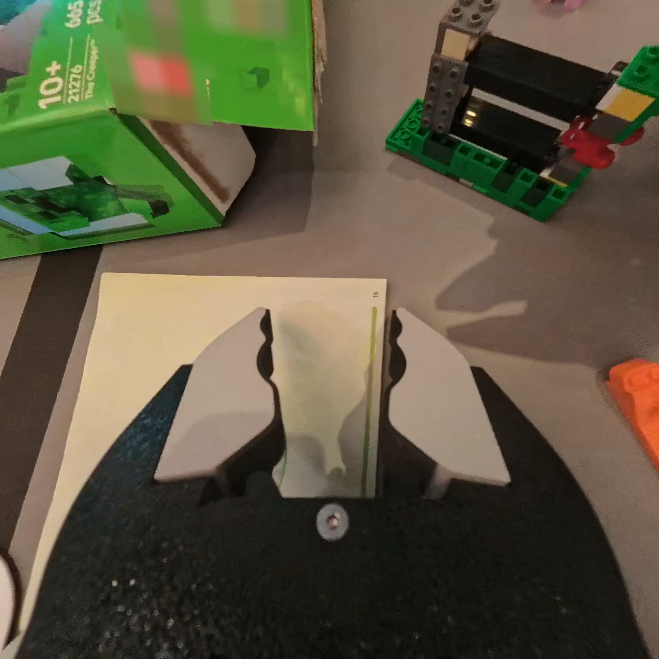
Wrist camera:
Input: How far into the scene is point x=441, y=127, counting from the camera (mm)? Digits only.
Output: 139
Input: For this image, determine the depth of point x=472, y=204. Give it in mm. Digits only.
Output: 152
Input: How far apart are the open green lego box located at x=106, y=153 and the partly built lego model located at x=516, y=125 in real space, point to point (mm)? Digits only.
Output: 182
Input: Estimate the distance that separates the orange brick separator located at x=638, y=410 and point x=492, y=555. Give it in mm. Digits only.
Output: 123
